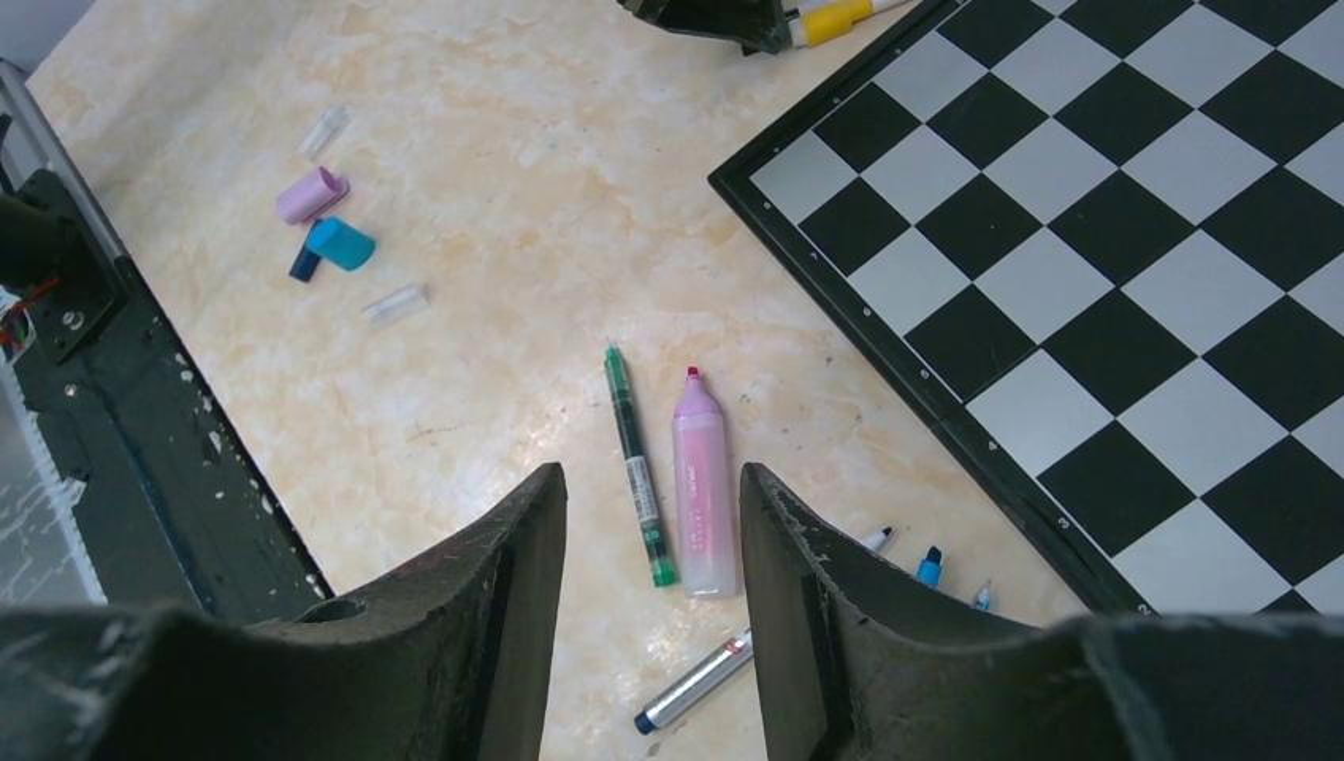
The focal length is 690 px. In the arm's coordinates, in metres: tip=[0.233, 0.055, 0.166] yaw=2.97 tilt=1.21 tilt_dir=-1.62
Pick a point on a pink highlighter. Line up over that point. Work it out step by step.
Pink highlighter: at (707, 558)
Where the gripper would land: (772, 543)
Gap right in the picture ≈ -0.027 m
Gap up in the picture ≈ -0.006 m
Picture right, in the arm's axes = (cos(yaw), sin(yaw)) = (cos(2.97), sin(2.97)) = (-0.985, 0.171)
Picture up, in the arm's axes = (-sin(yaw), cos(yaw)) = (-0.171, -0.985)
Move = gap right × picture right + gap up × picture up = -0.027 × (-0.985, 0.171) + (-0.006) × (-0.171, -0.985) = (0.028, 0.001) m
New position = tip + move = (0.233, 0.055) + (0.028, 0.001) = (0.261, 0.056) m
Length of the move = √(0.028² + 0.001²) = 0.028 m
Lined up before moving (within 0.02 m)? 0.028 ≥ 0.02, so no
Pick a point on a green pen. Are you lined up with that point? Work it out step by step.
Green pen: at (636, 466)
Where the gripper would land: (772, 543)
Gap right in the picture ≈ -0.062 m
Gap up in the picture ≈ 0.037 m
Picture right, in the arm's axes = (cos(yaw), sin(yaw)) = (cos(2.97), sin(2.97)) = (-0.985, 0.171)
Picture up, in the arm's axes = (-sin(yaw), cos(yaw)) = (-0.171, -0.985)
Move = gap right × picture right + gap up × picture up = -0.062 × (-0.985, 0.171) + 0.037 × (-0.171, -0.985) = (0.055, -0.047) m
New position = tip + move = (0.233, 0.055) + (0.055, -0.047) = (0.288, 0.008) m
Length of the move = √(0.055² + (-0.047)²) = 0.072 m
Lined up (within 0.02 m)? 0.072 ≥ 0.02, so no
